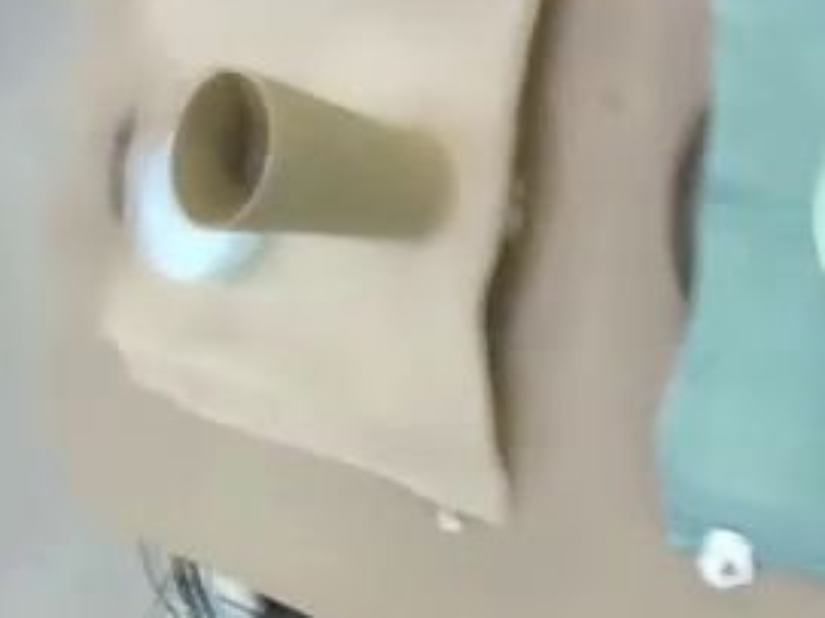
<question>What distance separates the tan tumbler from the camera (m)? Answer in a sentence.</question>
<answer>By my estimate, the tan tumbler is 0.560 m from the camera.</answer>
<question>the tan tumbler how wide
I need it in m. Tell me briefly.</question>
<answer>Width-wise, the tan tumbler comes in at 0.074 m.</answer>
